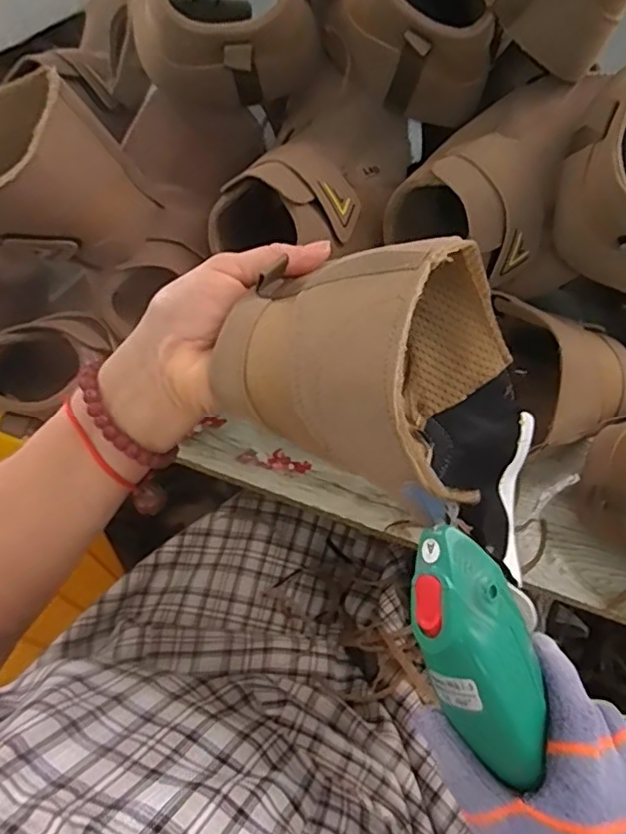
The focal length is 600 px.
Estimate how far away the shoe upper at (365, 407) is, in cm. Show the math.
Opposite edges: (474, 243), (474, 540)
Real span ~ 17.2 cm
Span in pixels = 540 - 243 = 297 px
Depth = focal length * real span / span in pixels = 600 * 17.2 / 297 = 34.7 cm
